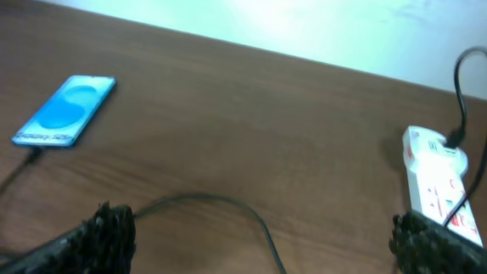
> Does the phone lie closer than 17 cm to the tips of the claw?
No.
